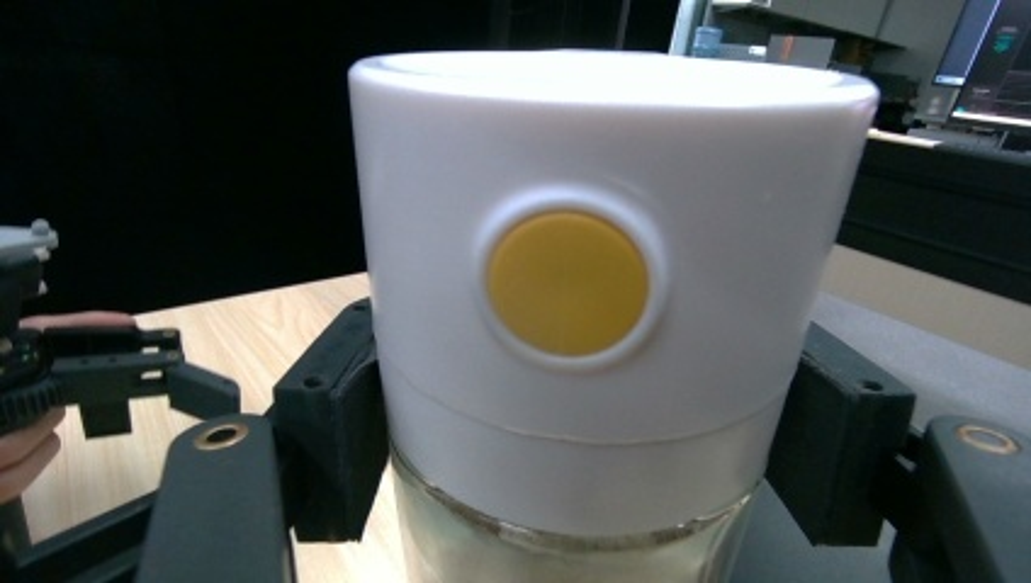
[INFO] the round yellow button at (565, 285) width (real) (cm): 1.7
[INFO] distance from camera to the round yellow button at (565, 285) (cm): 5.5
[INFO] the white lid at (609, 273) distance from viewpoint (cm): 5.4
